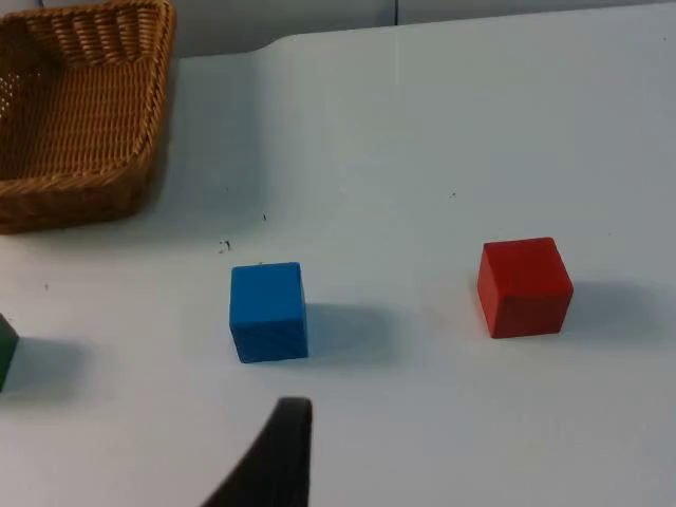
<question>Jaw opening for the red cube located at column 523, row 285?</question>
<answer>7.0 centimetres</answer>
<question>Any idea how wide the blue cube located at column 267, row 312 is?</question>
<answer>5.1 centimetres</answer>
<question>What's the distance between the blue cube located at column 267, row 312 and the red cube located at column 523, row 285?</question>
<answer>17.3 centimetres</answer>
